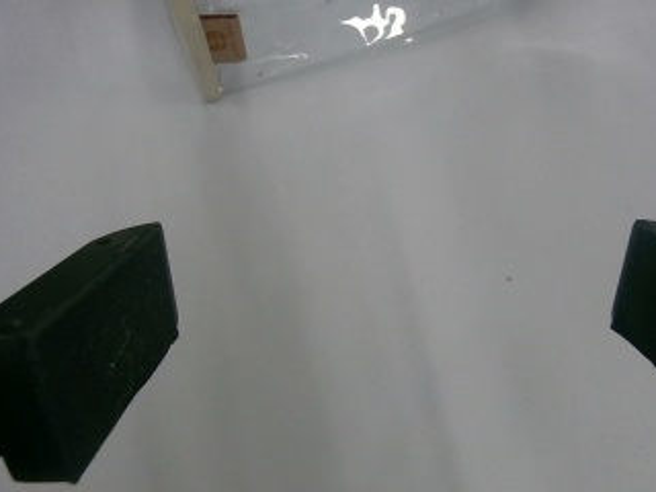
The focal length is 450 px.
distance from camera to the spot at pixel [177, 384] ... 24 cm
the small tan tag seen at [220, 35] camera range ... 22 cm
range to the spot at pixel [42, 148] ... 27 cm
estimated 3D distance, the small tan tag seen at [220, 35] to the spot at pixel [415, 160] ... 12 cm
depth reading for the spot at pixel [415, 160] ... 25 cm
